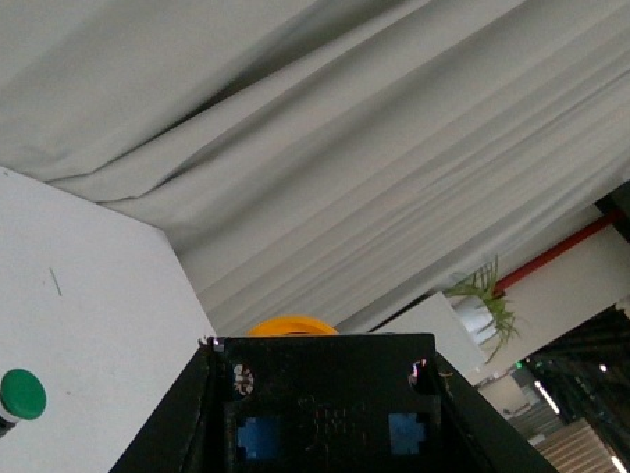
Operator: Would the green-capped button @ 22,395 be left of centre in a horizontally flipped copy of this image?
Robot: no
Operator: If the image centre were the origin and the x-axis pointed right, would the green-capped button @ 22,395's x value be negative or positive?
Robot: negative
